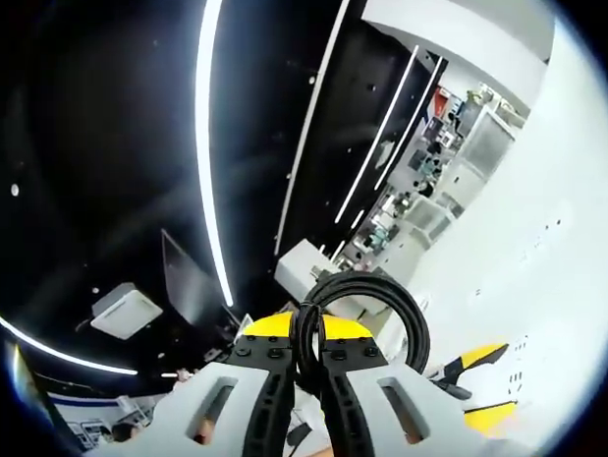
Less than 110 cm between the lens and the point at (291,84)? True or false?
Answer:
False.
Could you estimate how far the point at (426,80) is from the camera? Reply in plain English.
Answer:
I'd say 365 cm.
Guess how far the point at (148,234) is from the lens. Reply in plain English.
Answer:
About 203 cm from the camera.
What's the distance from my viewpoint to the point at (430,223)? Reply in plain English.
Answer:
Roughly 213 cm from the viewpoint.
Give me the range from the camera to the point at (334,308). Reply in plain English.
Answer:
Close to 439 cm.
